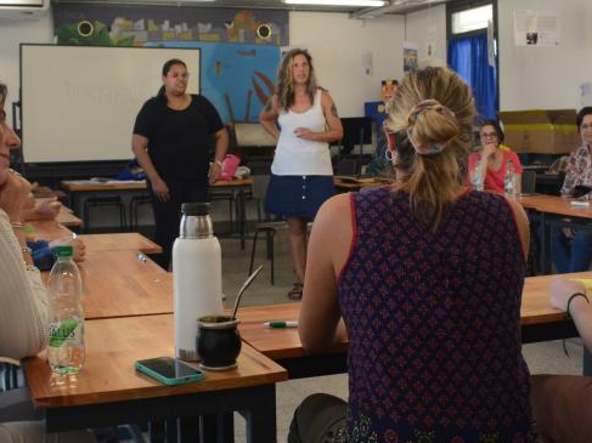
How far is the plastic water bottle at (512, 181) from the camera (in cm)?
548.8
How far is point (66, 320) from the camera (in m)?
1.756
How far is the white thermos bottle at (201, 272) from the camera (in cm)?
177.9
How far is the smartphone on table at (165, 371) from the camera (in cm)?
165.9
